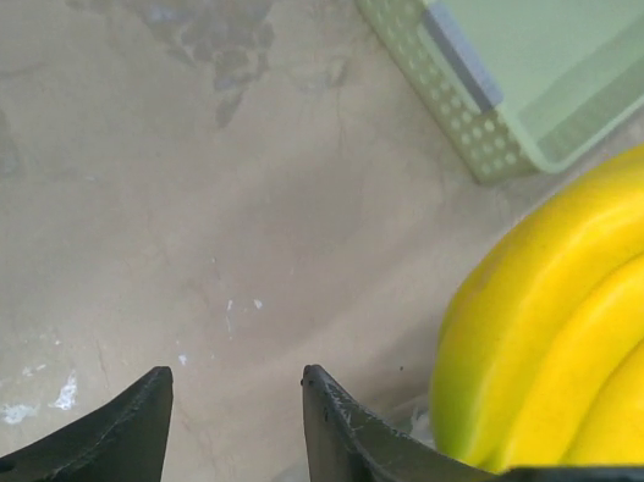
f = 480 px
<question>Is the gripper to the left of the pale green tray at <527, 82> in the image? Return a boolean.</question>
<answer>true</answer>
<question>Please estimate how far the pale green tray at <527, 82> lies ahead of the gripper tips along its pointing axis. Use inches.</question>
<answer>Roughly 13 inches ahead of the tips.</answer>
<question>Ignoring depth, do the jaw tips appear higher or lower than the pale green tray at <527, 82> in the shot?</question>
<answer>The jaw tips are lower in the shot.</answer>
